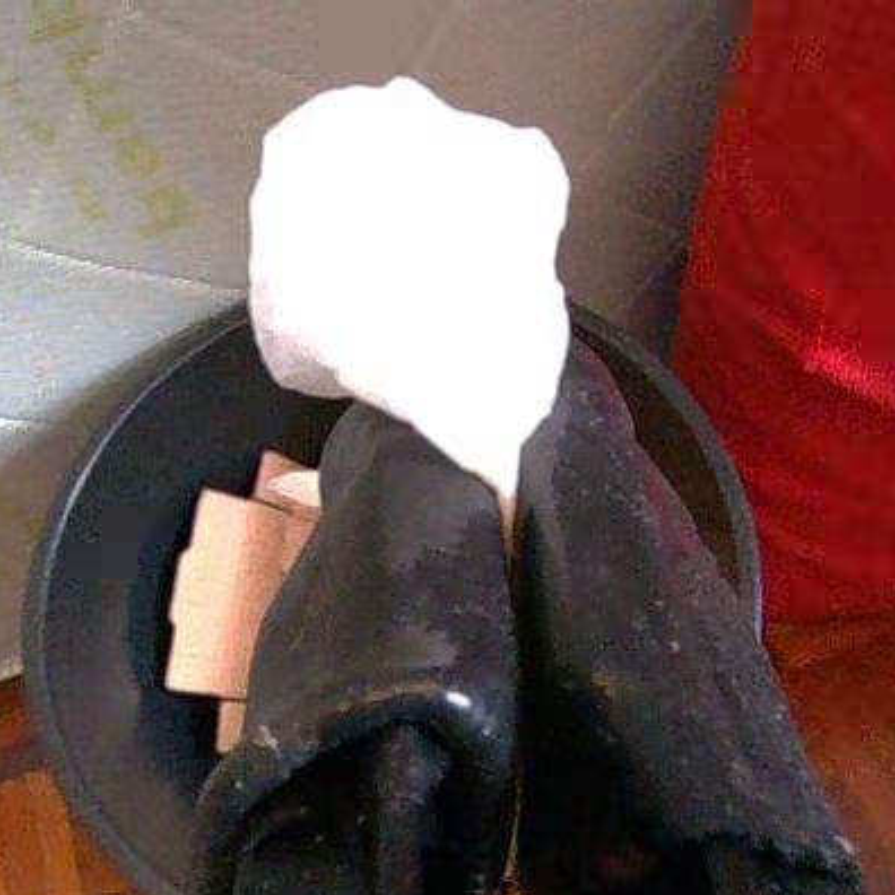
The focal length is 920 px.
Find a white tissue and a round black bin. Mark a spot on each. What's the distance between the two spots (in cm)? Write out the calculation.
White tissue: at (405, 288), depth ≈ 6.9 cm
Round black bin: at (129, 744), depth ≈ 41.1 cm
Offset in the image plane ≈ 18.5 cm
Depth offset = 41.1 - 6.9 = 34.2 cm
Straight-line distance = sqrt(offset in the image plane^2 + depth offset^2) = sqrt(18.5^2 + 34.2^2) = 38.9 cm
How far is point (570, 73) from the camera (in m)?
0.38
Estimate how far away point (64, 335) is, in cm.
40.1
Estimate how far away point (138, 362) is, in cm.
42.9
